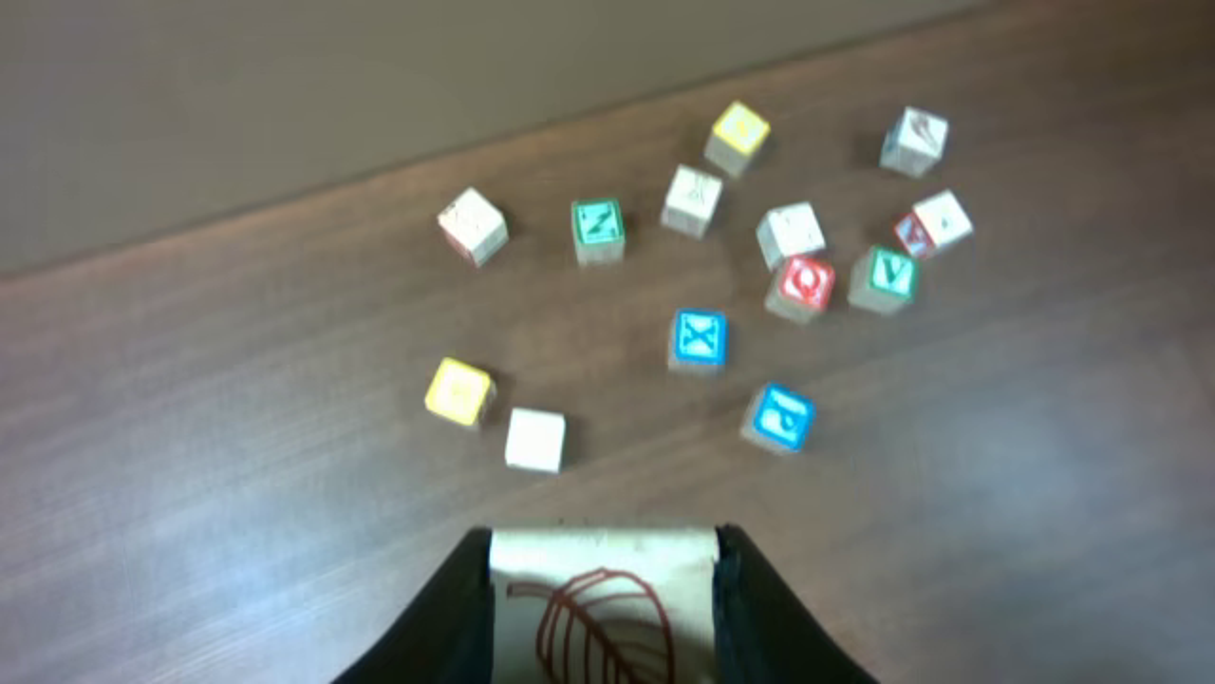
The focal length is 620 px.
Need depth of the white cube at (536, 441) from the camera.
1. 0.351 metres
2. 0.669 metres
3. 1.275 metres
1.
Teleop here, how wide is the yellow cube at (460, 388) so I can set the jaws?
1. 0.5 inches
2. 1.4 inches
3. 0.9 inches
2.
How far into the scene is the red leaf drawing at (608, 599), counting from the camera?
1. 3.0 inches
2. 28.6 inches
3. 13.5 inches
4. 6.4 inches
1.
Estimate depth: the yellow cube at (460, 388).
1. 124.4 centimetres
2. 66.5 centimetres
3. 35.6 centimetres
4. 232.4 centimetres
3.
